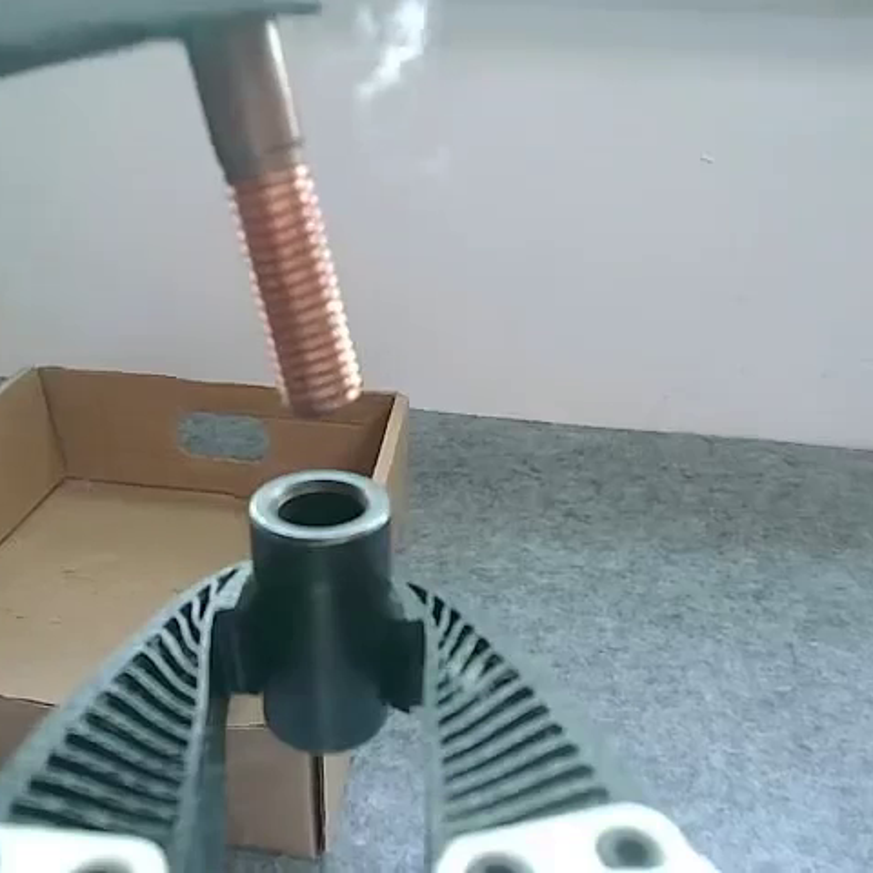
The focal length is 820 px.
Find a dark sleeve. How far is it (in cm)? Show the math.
Position in the image: (317, 602)
Edges: (323, 470), (323, 753)
Size in the image = 753 - 470 = 283 px
True size ≈ 4.1 cm
Distance = focal length · true size / size in the image = 820 · 4.1 / 283 = 11.9 cm
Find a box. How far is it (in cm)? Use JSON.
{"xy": [120, 546], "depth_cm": 37.3}
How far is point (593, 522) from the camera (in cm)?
39.6
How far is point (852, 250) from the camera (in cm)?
40.6
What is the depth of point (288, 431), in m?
0.385
